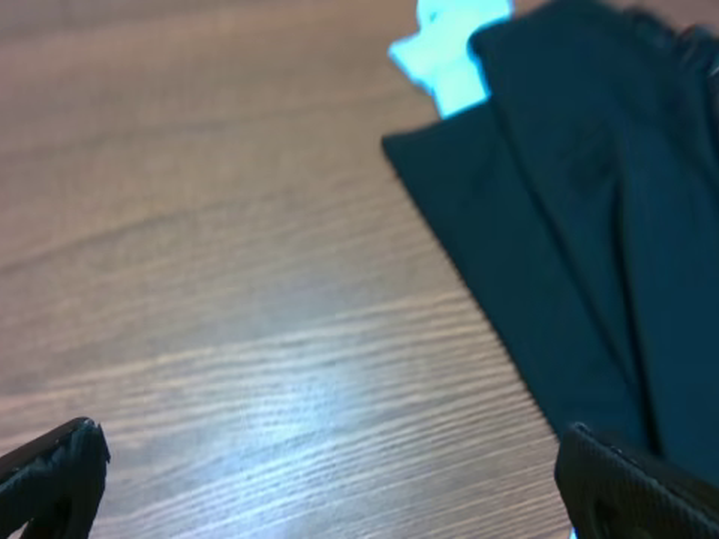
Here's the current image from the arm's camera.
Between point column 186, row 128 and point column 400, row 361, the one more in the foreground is point column 400, row 361.
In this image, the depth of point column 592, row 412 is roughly 0.312 meters.
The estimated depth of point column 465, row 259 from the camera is 0.367 meters.
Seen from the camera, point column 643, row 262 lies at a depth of 0.343 meters.
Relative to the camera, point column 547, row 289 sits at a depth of 0.347 meters.
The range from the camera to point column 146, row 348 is 0.326 meters.
